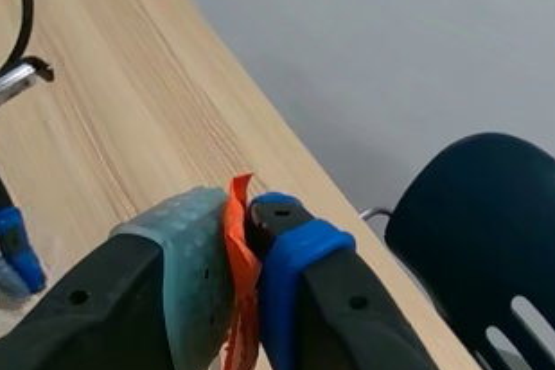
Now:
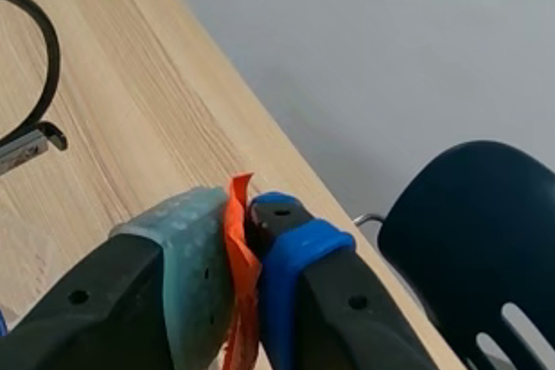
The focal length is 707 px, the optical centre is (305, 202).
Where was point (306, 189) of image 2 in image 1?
[311, 184]
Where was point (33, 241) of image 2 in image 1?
[39, 238]
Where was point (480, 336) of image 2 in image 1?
[490, 330]
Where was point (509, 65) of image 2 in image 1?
[515, 57]
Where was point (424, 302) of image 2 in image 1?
[433, 296]
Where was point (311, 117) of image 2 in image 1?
[317, 112]
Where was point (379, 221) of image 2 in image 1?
[387, 215]
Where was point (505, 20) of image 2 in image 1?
[511, 11]
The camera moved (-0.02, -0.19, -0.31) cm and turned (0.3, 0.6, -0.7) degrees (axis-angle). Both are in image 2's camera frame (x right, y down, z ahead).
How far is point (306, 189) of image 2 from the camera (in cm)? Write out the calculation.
In image 1: (311, 184)
Lens distortion: small
Corrected for the turn = (311, 184) rotated by (-0.3, -0.6, 0.7) degrees = (304, 188)
Shift in x = 304 - 306 = -2 px, too small to triangulate
Estimated depth ~ 75.3 cm
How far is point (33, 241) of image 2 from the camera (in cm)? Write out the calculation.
In image 1: (39, 238)
Lens distortion: small
Corrected for the turn = (39, 238) rotated by (-0.3, -0.6, 0.7) degrees = (30, 239)
Shift in x = 30 - 33 = -3 px, too small to triangulate
Estimated depth ~ 59.1 cm
